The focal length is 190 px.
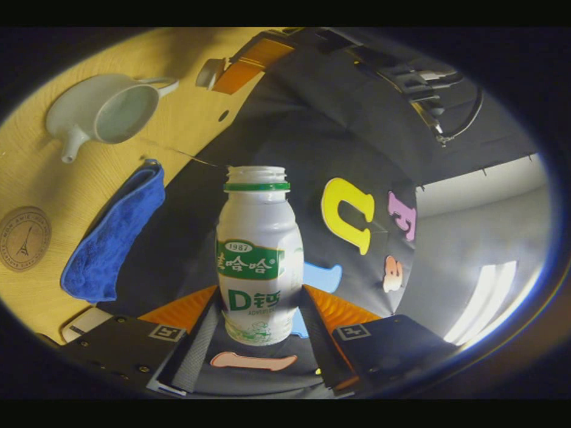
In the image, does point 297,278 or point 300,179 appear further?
point 300,179

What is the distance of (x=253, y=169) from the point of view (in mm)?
104

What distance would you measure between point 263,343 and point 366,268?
611 millimetres

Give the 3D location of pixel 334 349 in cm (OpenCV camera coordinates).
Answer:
(2.8, 6.8, 5.8)

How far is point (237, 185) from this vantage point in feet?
0.334

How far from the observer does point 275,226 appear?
0.341 ft

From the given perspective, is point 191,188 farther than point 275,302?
Yes

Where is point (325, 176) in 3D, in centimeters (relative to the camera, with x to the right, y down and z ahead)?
(14.5, -15.3, 63.1)

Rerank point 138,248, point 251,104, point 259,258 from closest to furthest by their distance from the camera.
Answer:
1. point 259,258
2. point 138,248
3. point 251,104

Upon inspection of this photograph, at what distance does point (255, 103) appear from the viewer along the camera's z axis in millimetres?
645

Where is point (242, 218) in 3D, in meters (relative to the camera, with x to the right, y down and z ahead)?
(-0.024, 0.003, 0.101)

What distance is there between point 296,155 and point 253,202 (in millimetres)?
568

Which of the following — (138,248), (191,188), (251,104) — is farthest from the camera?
(251,104)

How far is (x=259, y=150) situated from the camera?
0.605 meters

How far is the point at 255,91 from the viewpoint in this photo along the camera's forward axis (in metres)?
0.643

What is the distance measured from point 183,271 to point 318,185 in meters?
0.501

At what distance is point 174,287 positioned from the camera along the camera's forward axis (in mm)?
334

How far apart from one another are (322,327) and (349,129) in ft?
2.984

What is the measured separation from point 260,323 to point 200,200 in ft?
1.372

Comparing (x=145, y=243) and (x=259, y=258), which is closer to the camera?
(x=259, y=258)

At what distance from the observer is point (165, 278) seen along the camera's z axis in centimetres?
32.9

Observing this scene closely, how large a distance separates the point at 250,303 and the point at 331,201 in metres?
0.548

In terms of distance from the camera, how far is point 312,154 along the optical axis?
25.14 inches
